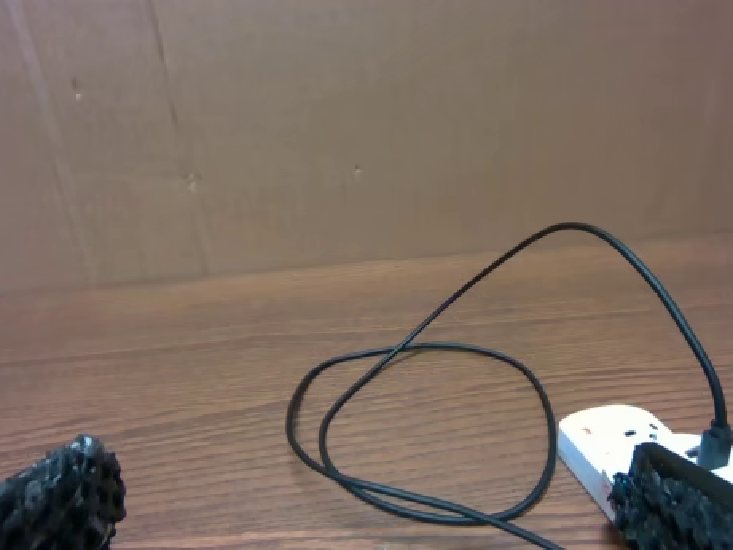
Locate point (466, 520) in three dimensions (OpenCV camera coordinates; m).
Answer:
(0.058, 0.141, 0.295)

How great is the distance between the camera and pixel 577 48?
0.55 meters

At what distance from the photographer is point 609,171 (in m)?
0.61

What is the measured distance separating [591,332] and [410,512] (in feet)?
0.83

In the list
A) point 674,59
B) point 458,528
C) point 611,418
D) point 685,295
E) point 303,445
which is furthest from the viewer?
point 674,59

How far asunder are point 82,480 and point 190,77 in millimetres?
553

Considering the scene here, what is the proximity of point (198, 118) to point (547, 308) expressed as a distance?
1.389ft

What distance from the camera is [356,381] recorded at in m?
0.42

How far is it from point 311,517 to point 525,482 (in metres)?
0.13

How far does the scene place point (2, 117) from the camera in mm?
568

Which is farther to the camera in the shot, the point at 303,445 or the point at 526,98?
the point at 526,98

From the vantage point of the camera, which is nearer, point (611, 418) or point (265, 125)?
point (611, 418)

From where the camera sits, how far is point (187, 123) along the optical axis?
0.58m

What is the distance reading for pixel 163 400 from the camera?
42.5cm

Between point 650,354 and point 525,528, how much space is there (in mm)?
213

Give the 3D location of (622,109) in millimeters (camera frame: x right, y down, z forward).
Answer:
(292, -189, 580)

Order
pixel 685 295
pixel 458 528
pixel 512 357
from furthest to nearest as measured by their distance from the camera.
pixel 685 295 → pixel 512 357 → pixel 458 528

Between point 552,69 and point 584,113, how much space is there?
0.07 m

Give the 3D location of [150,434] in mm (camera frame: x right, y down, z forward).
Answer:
(-161, 119, 388)

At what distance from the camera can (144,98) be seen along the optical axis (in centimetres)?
56.4

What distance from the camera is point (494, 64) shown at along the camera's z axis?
558 millimetres

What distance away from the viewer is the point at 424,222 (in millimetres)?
629

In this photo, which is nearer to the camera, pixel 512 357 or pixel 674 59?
pixel 512 357
